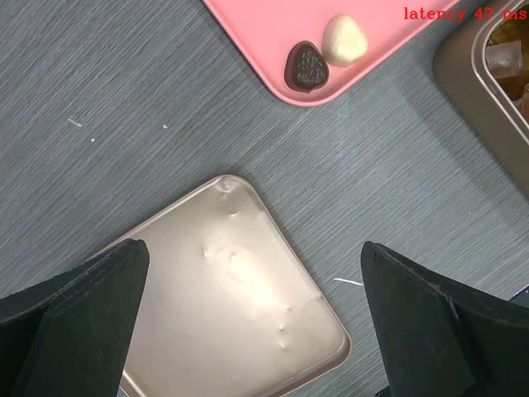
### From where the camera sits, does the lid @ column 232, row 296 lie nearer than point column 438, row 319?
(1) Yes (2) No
2

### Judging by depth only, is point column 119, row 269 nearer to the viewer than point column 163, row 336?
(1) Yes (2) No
1

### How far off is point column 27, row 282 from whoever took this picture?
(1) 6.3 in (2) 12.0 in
2

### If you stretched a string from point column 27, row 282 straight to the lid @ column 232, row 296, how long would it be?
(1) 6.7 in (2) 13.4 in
1

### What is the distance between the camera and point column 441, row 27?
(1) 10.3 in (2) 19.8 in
1

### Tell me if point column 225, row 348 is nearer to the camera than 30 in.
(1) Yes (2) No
1

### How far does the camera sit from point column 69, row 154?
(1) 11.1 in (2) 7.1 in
1

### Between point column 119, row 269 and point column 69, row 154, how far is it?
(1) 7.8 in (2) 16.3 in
1

